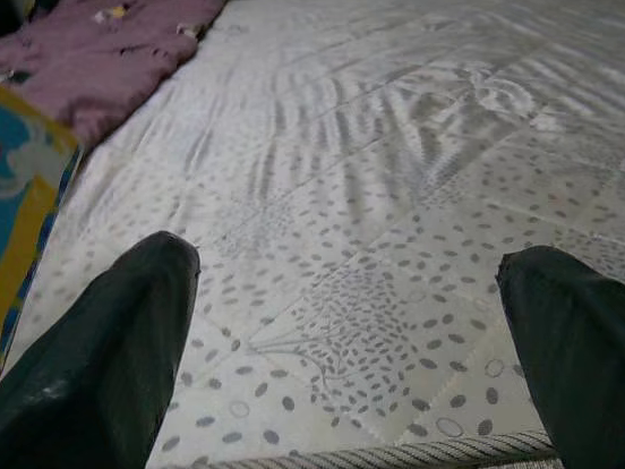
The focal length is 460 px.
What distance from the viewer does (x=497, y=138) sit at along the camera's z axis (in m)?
0.448

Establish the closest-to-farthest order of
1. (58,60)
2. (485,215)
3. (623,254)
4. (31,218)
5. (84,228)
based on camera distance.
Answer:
(31,218) → (623,254) → (485,215) → (84,228) → (58,60)

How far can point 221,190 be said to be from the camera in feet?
1.376

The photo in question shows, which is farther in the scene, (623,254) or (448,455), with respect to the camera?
(623,254)

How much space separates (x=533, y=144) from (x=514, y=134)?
27mm

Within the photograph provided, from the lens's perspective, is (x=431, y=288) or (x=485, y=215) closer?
(x=431, y=288)

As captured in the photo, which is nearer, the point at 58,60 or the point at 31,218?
the point at 31,218

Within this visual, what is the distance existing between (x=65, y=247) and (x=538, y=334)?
37.2 centimetres

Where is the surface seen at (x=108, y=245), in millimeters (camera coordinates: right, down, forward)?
(-162, 9, 365)

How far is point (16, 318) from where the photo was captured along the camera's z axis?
0.254 m

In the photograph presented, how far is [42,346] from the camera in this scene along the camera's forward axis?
2.42 inches

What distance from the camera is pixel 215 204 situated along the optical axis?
1.310 feet

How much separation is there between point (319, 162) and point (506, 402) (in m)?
0.281

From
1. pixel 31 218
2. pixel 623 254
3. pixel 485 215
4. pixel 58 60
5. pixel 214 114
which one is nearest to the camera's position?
pixel 31 218

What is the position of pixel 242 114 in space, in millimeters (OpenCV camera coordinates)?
(-86, -146, 569)

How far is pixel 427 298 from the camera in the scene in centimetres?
28.0

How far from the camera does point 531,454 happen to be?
200 millimetres

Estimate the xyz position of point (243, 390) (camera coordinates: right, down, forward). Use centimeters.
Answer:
(-3.6, 8.1, 23.9)

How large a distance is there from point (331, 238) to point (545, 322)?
25.6 cm

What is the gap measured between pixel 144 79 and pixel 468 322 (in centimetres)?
59.3

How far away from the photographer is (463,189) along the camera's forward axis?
37.8 centimetres

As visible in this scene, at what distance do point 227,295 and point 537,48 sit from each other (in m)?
0.618

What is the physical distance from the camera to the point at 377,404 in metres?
0.224
